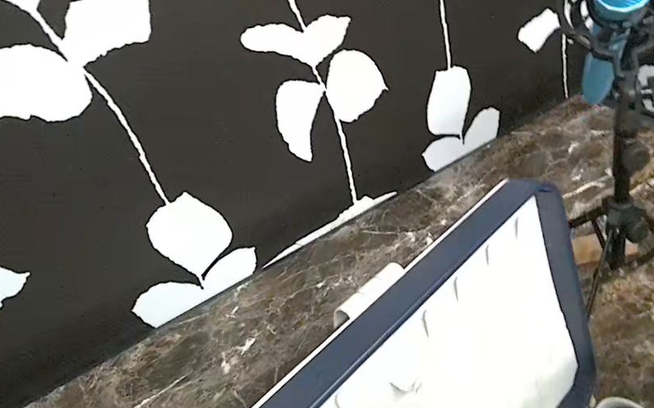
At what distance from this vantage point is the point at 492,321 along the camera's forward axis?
29.4 centimetres

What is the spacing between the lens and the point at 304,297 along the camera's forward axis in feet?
1.98

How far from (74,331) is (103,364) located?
0.04 metres

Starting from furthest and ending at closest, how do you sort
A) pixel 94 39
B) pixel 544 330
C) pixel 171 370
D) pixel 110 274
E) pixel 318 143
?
1. pixel 318 143
2. pixel 110 274
3. pixel 171 370
4. pixel 94 39
5. pixel 544 330

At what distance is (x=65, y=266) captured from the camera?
599mm

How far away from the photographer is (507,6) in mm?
719

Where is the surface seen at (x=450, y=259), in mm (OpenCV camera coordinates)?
(61, 26, 259)

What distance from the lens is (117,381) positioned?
0.59m

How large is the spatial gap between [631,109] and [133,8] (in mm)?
433

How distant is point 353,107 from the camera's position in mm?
675

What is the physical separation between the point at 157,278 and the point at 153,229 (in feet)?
0.18

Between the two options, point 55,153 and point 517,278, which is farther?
point 55,153

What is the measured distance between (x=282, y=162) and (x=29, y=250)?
0.25 metres

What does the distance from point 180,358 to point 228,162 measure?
196 millimetres

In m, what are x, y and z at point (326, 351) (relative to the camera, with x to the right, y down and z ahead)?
(0.002, 0.059, 0.236)

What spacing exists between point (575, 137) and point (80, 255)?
60.2 centimetres

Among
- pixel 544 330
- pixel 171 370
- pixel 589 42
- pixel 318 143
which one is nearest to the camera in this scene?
pixel 544 330

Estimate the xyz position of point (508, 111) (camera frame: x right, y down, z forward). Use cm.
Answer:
(27.6, -13.2, 79.0)

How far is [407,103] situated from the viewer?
70.8 centimetres

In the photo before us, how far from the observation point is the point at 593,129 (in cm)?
71.2

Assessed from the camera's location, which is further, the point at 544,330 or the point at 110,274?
the point at 110,274

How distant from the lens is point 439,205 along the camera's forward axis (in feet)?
2.21

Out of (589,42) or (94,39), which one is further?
(94,39)
